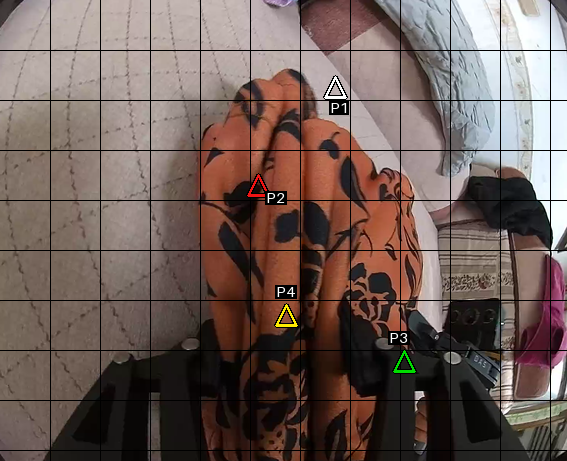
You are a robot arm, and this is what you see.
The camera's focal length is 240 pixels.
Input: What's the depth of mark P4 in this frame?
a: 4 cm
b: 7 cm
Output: b
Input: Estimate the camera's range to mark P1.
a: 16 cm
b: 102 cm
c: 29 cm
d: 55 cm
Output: c
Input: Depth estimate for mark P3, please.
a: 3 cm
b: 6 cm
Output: b
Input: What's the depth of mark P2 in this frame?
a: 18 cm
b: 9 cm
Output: b
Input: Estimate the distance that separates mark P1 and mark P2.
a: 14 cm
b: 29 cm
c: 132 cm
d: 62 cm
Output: b
